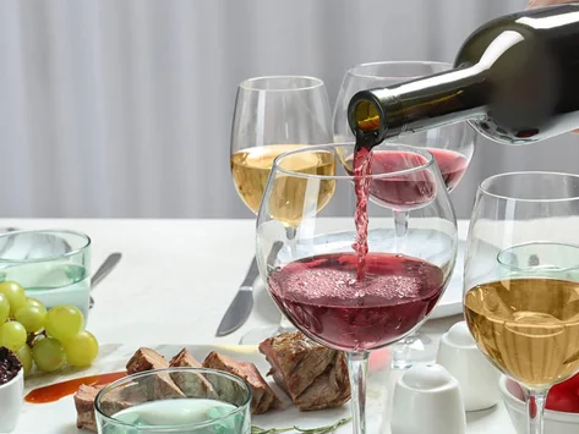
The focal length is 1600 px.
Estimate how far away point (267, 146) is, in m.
1.150
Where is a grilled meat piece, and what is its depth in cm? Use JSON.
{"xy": [307, 371], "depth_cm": 104.9}
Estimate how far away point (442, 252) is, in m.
0.903
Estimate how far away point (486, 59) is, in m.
0.953
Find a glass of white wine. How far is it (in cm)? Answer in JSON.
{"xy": [277, 135], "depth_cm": 114.8}
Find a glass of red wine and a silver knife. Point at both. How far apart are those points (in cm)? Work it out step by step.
Glass of red wine: at (431, 139), depth ≈ 111.9 cm
Silver knife: at (244, 297), depth ≈ 122.2 cm
Gap in the image plane ≈ 18.2 cm
Depth gap = 122.2 - 111.9 = 10.3 cm
Straight-line distance = sqrt(gap in the image plane^2 + depth gap^2) = sqrt(18.2^2 + 10.3^2) = 20.9 cm
